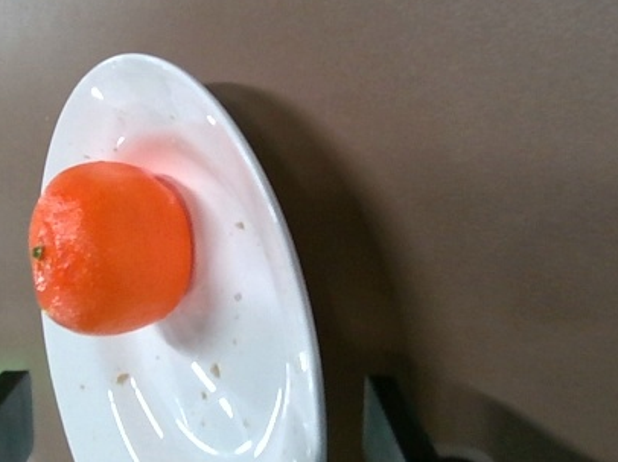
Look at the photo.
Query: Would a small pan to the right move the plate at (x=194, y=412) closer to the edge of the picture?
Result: Yes.
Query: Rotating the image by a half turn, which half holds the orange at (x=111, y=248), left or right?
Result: Right.
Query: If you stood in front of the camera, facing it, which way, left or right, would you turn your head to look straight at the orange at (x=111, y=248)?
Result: Right.
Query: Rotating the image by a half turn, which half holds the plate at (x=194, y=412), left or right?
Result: Right.
